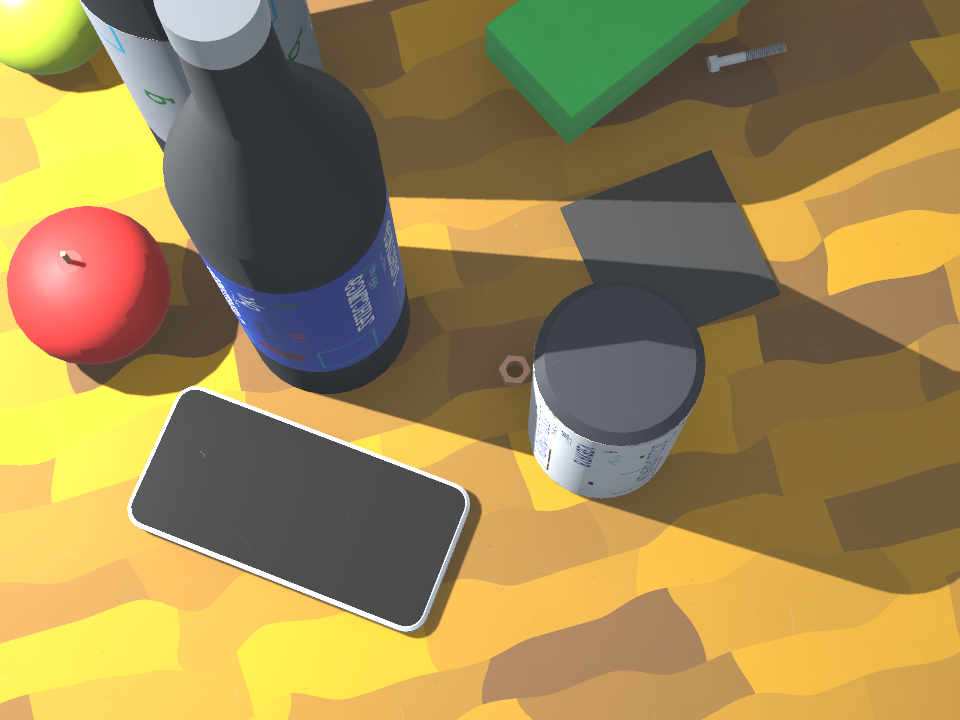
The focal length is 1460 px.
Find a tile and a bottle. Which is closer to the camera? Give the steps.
Tile: at (675, 239), depth ≈ 69.7 cm
Bottle: at (284, 199), depth ≈ 48.2 cm
Depths: 48.2 < 69.7
Answer: bottle
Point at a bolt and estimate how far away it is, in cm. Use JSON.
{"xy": [743, 56], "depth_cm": 71.9}
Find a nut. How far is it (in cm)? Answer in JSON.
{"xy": [514, 361], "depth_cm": 67.9}
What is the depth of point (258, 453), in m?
0.667
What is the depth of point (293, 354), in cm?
61.9
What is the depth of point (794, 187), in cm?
70.7
